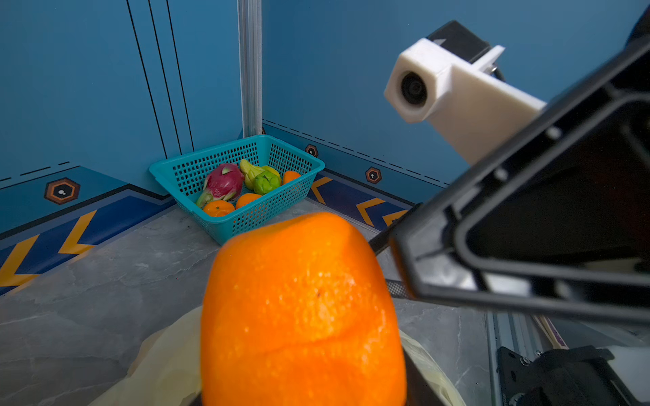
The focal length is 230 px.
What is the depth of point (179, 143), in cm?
56.4
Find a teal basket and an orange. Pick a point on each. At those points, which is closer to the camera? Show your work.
Teal basket: pixel (181, 172), depth ~ 56.3 cm
Orange: pixel (301, 333), depth ~ 5.5 cm
Comparison: 5.5 < 56.3
Answer: orange
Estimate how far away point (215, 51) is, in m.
0.561
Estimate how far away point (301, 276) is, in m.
0.060
